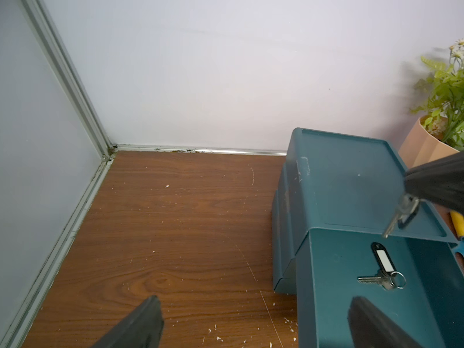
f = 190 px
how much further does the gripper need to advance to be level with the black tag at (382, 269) Roughly 131 mm.
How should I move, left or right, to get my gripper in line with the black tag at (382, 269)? The answer is right.
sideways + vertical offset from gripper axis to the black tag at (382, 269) Move the gripper 177 mm right and 126 mm down.
